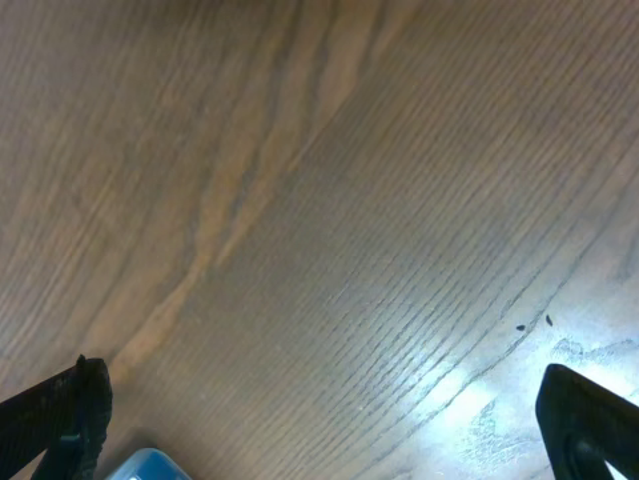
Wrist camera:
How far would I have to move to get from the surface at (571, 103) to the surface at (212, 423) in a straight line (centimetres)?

29.3 centimetres.

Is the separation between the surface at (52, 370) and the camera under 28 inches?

Yes.

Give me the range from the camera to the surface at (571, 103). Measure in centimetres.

21.3 centimetres.

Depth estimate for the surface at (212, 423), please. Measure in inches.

11.8 inches.

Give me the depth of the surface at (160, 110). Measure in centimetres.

25.6 centimetres.

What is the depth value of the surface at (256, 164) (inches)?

9.9 inches.

